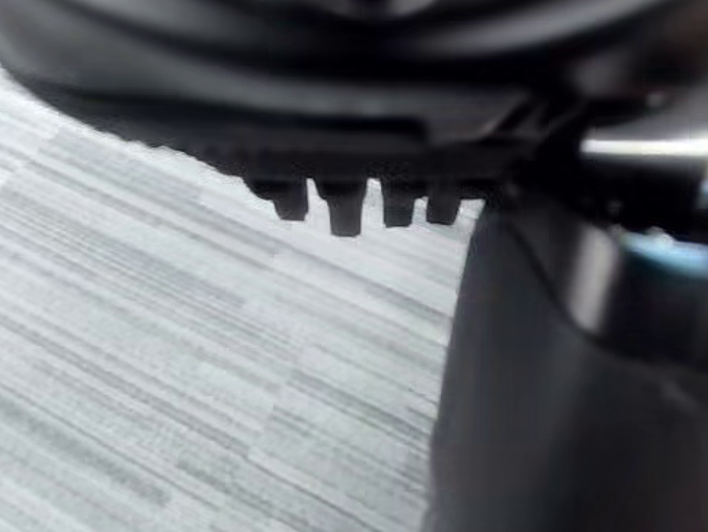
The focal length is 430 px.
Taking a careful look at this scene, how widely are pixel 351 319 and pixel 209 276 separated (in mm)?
173

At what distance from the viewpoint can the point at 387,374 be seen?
46.7cm

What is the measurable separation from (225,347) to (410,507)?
0.818 feet

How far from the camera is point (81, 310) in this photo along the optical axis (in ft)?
1.65

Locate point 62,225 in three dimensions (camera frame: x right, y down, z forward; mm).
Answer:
(-351, -48, 546)

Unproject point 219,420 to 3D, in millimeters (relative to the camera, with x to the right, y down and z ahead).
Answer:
(-135, 157, 453)

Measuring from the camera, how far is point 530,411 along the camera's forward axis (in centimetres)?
5.3

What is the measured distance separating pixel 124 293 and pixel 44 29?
0.52 metres

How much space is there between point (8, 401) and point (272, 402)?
26.8cm

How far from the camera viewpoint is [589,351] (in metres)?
0.04

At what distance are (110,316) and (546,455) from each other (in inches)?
21.09

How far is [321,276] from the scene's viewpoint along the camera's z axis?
51.4cm

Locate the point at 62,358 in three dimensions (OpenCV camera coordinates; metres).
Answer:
(-0.307, 0.098, 0.482)

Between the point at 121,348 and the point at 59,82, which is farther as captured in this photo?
the point at 121,348

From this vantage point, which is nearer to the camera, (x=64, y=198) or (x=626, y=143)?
(x=626, y=143)

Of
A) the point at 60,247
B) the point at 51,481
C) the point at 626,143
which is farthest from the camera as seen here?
the point at 60,247

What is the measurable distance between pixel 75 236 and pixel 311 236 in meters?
0.28

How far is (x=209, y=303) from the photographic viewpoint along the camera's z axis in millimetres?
503

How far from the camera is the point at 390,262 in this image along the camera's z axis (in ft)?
1.71

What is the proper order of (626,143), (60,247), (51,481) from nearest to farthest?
(626,143), (51,481), (60,247)

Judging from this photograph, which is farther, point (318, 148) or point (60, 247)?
point (60, 247)

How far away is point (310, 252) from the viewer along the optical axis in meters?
0.53

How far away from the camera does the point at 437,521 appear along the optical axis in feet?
0.26
